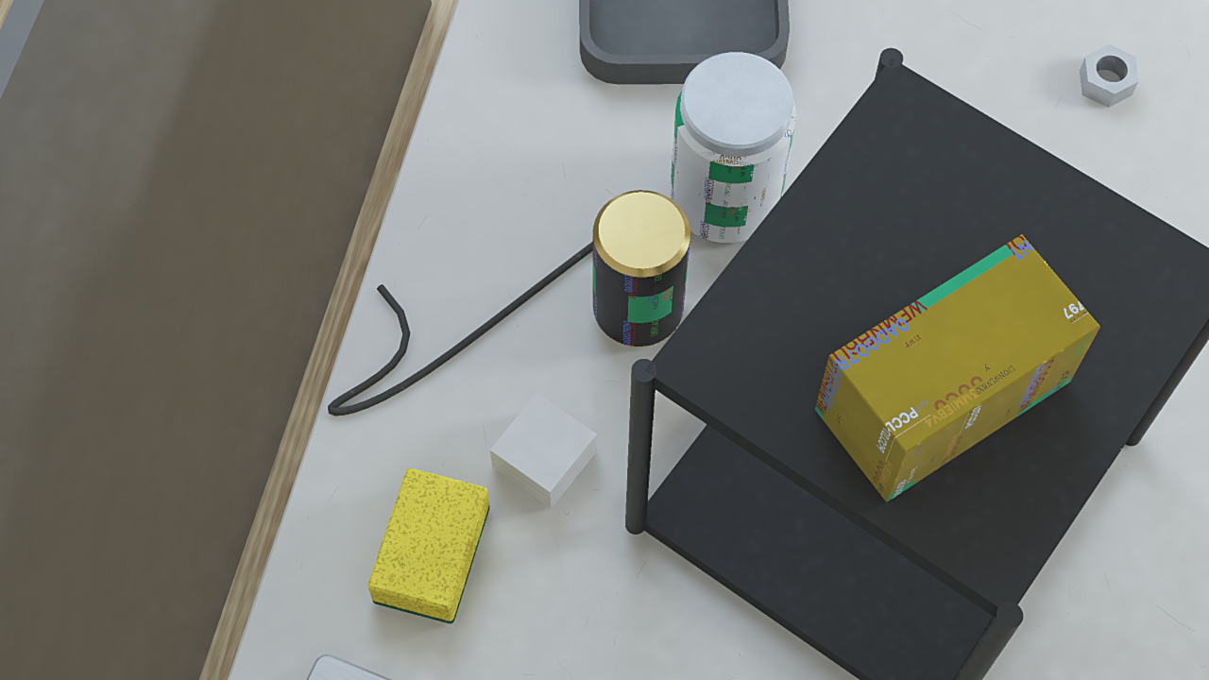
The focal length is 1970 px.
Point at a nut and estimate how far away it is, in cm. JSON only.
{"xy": [1112, 63], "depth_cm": 151.4}
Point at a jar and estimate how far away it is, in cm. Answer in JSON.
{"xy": [731, 144], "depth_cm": 133.3}
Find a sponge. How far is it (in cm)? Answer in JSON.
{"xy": [429, 545], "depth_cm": 132.2}
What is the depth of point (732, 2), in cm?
154.4
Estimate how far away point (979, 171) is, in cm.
118.0
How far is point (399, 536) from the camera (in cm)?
132.4
